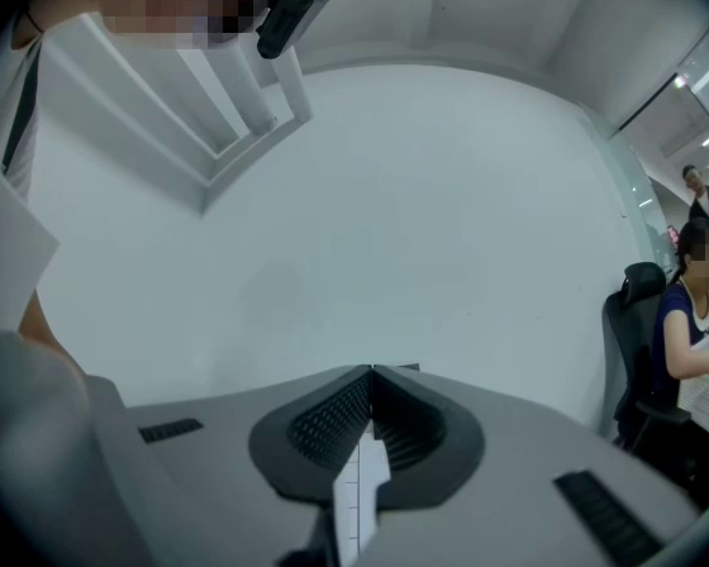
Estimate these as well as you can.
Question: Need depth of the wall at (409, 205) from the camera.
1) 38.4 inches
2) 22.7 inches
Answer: 2

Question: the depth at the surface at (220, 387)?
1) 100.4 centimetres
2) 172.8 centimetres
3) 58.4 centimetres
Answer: 3

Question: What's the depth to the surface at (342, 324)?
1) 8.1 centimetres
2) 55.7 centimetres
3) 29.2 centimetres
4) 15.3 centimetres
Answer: 2

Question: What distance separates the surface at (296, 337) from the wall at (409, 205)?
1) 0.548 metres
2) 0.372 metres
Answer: 1

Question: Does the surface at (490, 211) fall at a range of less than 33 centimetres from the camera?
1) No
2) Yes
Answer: 1

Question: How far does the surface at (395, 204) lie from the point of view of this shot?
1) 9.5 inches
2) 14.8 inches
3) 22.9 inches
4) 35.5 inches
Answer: 3

